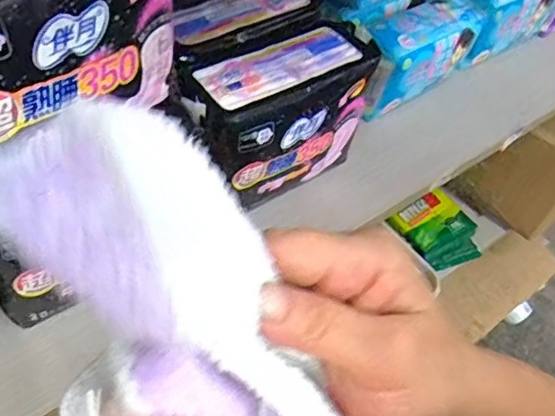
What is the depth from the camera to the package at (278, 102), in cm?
48.1
